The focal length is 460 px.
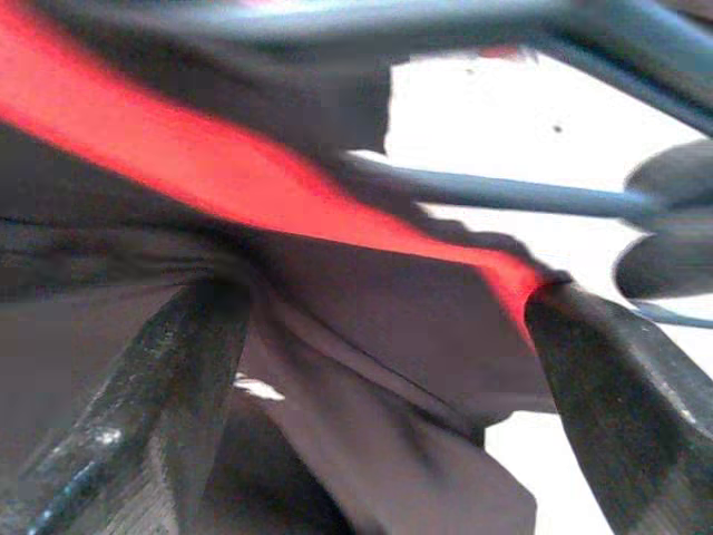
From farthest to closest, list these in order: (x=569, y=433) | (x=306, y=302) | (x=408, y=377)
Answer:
(x=408, y=377) → (x=306, y=302) → (x=569, y=433)

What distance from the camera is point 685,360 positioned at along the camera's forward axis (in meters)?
0.064

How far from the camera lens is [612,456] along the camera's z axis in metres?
0.068

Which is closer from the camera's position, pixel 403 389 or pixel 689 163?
pixel 689 163

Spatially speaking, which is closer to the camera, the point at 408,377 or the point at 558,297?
the point at 558,297

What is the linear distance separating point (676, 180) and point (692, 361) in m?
0.038

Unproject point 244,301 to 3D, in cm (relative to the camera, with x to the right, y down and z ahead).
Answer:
(-2.3, 0.7, 8.9)

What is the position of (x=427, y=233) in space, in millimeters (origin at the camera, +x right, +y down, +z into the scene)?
(13, -7, 86)

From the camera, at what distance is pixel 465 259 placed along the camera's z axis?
92 mm

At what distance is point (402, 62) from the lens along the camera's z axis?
78mm

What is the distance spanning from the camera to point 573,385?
8.0cm

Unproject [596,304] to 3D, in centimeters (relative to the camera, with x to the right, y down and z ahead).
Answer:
(4.3, 0.7, 8.1)

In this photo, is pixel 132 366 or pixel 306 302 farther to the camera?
pixel 306 302

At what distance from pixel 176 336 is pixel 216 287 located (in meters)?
0.016

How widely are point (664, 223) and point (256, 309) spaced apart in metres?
0.092

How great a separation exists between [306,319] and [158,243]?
45 mm

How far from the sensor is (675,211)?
8.8cm

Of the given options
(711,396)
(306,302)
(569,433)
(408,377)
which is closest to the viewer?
(711,396)

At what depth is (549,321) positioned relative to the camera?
91 millimetres

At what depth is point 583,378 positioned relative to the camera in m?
0.077

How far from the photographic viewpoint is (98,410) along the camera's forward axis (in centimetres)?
5.7

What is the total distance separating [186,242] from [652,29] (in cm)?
9.1
